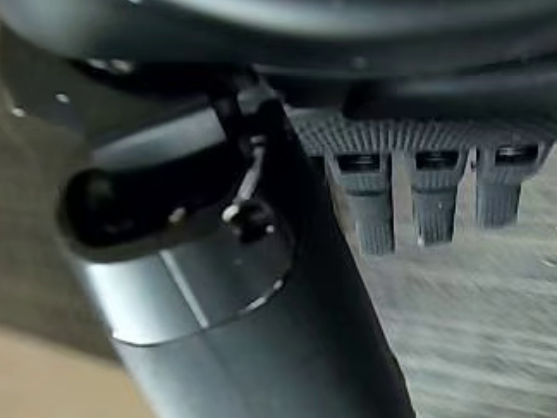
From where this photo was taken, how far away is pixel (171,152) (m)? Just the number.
0.070

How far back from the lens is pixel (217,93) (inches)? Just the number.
2.7

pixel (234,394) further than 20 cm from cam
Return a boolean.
False

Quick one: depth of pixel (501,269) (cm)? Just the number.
62.3

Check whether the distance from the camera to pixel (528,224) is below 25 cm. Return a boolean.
False

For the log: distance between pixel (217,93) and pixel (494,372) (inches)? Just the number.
25.9

